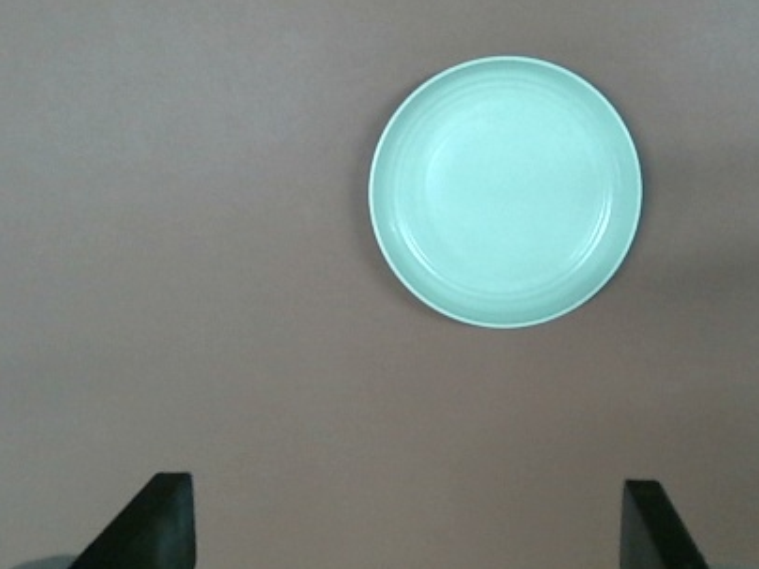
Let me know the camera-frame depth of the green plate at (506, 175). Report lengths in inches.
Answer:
The camera is 21.7 inches from the green plate at (506, 175).
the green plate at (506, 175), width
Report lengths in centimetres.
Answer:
I'd say 19.9 centimetres.
